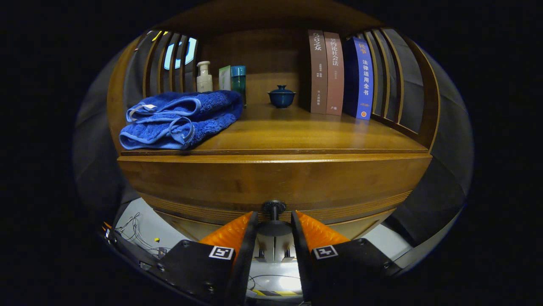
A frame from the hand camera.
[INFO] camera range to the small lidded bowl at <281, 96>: 12 in
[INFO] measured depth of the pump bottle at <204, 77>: 11 in
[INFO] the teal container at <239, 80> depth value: 11 in
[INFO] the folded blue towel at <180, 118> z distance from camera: 4 in
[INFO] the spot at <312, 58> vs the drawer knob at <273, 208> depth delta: 3 in
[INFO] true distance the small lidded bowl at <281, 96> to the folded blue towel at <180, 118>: 10 in
